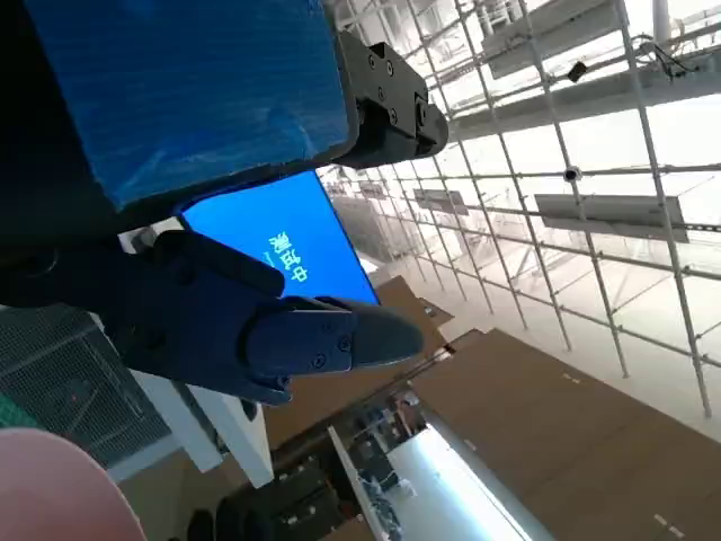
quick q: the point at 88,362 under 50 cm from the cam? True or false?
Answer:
False.
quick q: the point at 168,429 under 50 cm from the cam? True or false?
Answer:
False.
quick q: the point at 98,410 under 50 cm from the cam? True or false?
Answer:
False.
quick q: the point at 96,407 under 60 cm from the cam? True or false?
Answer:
False.
